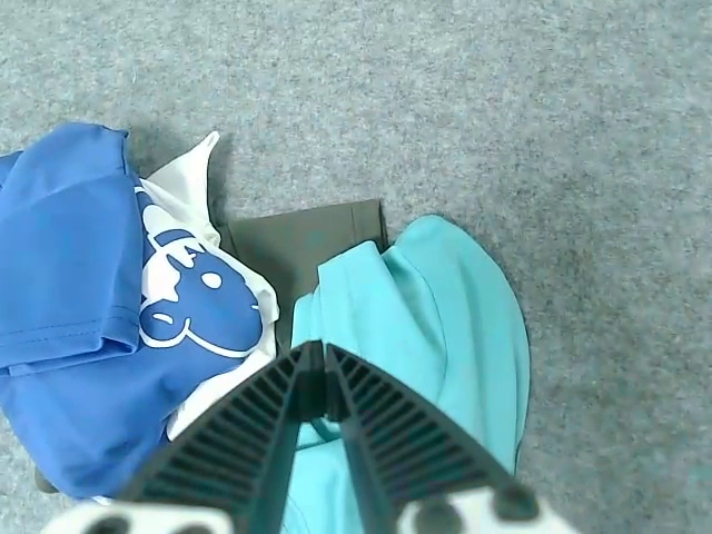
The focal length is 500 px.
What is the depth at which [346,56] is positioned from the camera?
0.323m

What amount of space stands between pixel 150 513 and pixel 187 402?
20.9cm

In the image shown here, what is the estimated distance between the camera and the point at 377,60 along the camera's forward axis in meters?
0.321

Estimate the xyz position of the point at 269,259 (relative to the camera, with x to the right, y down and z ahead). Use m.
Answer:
(-0.045, -0.001, 0.299)

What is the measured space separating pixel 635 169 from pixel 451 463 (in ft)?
0.896

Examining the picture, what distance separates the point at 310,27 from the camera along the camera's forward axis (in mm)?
328

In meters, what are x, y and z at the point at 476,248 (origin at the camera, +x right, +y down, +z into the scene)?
(0.076, -0.007, 0.292)

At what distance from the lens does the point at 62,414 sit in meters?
0.214

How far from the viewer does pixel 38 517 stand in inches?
12.35

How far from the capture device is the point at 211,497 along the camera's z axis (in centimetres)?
8.1

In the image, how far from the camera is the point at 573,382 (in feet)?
0.935

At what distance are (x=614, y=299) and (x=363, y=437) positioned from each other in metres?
0.245

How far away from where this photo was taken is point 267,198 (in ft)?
1.027

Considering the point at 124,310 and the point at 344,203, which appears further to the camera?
the point at 344,203

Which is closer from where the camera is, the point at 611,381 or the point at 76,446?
the point at 76,446

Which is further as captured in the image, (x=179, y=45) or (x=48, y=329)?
(x=179, y=45)

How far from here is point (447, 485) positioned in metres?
0.081

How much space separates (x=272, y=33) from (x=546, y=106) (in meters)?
0.179

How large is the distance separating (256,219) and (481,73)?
0.164 meters

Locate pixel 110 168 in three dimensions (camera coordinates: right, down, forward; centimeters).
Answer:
(-12.0, -4.7, 26.1)

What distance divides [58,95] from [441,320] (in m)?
0.283
